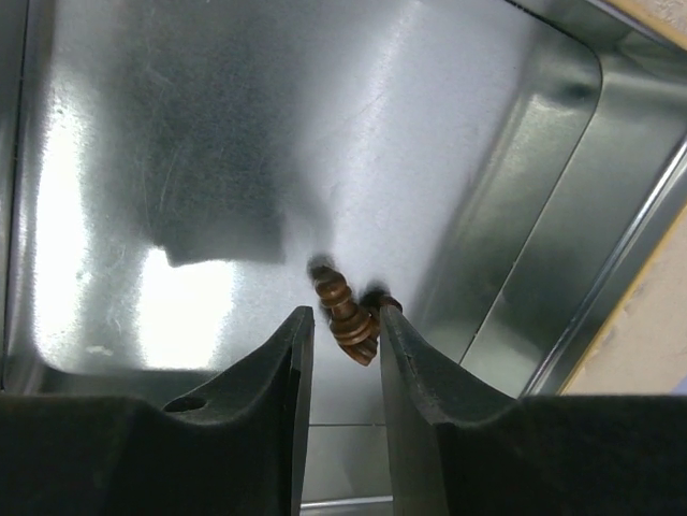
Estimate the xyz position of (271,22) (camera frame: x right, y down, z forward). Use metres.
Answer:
(-0.020, -0.064, 0.128)

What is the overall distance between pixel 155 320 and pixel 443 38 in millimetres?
133

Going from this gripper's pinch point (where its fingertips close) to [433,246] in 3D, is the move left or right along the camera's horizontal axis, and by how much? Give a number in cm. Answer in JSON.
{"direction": "right", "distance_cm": 3.5}

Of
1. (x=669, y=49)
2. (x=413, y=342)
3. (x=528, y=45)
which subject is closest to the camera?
(x=413, y=342)

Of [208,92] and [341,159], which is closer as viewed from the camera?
[208,92]

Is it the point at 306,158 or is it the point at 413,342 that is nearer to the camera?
the point at 413,342

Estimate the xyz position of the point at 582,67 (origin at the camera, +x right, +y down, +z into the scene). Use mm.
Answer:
(85, -68, 164)

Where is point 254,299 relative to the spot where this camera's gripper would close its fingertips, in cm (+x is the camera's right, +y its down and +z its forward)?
(-3.3, -0.3, 2.1)

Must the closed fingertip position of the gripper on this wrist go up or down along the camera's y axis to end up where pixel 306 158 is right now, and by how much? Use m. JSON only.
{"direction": "up", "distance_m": 0.050}

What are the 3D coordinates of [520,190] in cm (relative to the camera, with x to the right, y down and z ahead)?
(7.0, -2.7, 18.4)

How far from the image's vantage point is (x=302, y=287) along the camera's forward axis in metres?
0.174

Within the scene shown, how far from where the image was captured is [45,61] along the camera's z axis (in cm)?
11.5

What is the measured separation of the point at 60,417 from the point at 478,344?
0.201 m

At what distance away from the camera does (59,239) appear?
0.447 feet

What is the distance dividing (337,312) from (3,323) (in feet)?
0.347

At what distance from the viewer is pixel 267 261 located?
165mm

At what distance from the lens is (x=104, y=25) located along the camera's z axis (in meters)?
0.116

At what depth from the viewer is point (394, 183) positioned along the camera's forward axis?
165mm

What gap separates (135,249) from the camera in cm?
14.6

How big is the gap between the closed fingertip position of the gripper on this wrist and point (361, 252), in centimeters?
3.3

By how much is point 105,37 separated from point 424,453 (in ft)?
0.397

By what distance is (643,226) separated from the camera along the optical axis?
0.150 meters

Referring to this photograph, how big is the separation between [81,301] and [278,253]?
64 millimetres

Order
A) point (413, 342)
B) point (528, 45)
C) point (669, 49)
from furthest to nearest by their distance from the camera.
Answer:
point (528, 45) > point (669, 49) > point (413, 342)

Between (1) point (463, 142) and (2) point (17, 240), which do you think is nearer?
(2) point (17, 240)

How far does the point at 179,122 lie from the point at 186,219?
3.0 cm

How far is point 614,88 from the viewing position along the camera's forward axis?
6.48 inches
